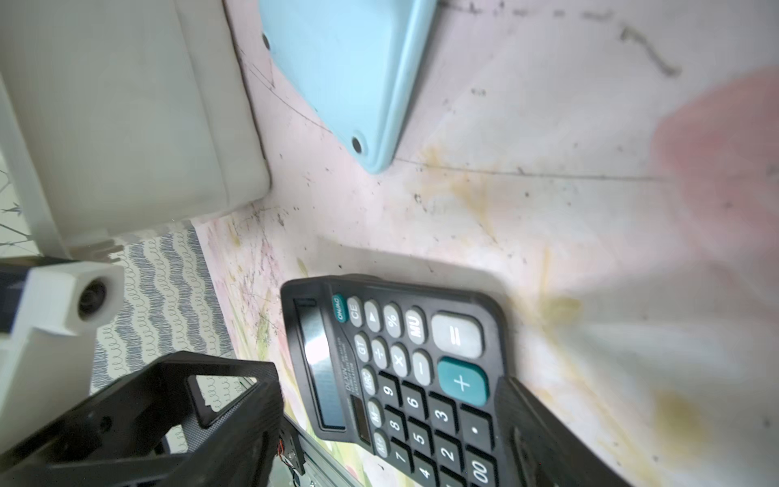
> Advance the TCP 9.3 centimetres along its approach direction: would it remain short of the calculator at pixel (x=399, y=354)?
No
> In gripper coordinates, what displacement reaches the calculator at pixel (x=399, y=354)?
Right: 0.6 centimetres, down: 2.7 centimetres, forward: 4.0 centimetres
